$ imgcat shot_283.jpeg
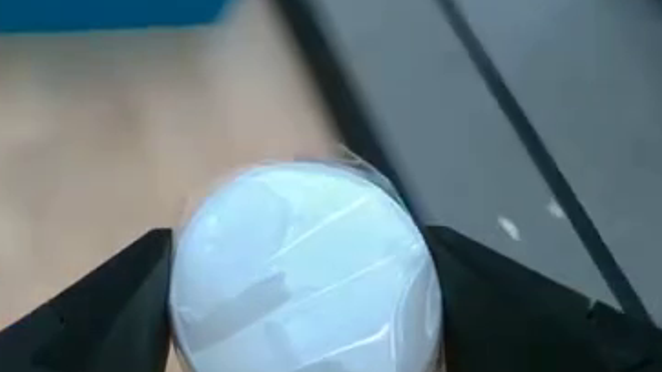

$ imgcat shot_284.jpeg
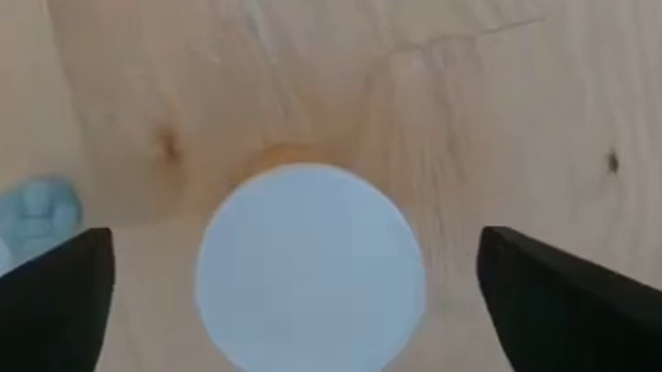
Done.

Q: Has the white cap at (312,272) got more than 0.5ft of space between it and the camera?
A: No
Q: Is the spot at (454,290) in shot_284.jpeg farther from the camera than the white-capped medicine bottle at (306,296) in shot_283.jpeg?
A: Yes
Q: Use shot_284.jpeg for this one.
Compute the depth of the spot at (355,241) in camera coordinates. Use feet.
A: Around 0.4ft
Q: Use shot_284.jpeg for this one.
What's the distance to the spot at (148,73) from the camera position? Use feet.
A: Around 0.5ft
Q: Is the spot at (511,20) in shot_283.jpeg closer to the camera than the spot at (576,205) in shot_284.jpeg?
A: No
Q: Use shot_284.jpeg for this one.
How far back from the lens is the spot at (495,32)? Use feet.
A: Around 0.6ft
